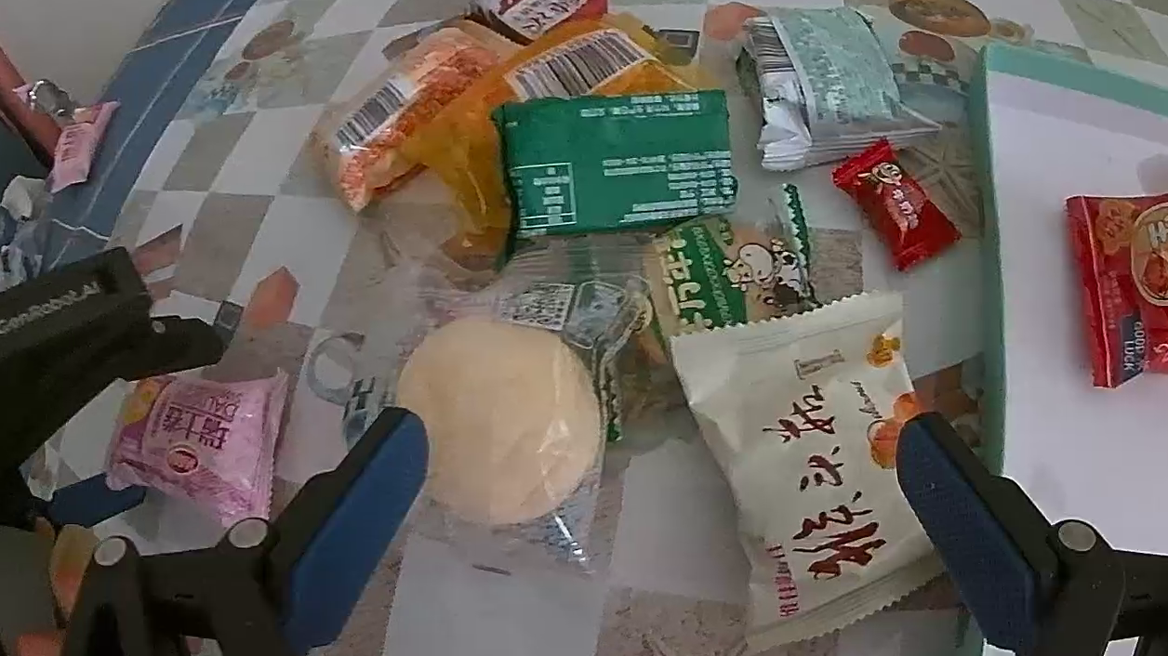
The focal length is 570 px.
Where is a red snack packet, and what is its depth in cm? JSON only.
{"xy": [892, 200], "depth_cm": 17.5}
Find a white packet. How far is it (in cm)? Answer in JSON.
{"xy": [799, 405], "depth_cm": 13.7}
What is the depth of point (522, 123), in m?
0.166
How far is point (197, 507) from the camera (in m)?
0.130
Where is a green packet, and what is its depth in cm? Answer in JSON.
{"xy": [639, 158], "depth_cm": 17.2}
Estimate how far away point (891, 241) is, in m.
0.176
